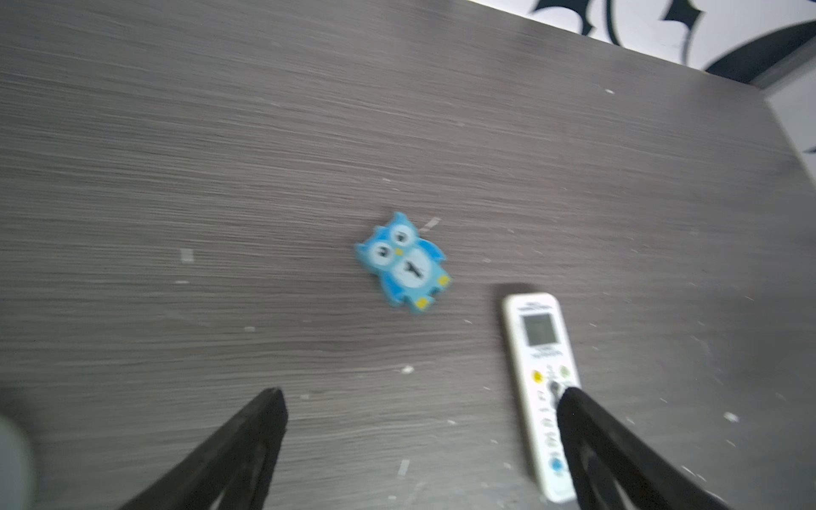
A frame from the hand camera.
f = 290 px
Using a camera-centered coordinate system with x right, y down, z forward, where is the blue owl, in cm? (-1.6, 0.9, 22.6)
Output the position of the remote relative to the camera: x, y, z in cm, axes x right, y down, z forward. (9.4, 5.8, 23.3)
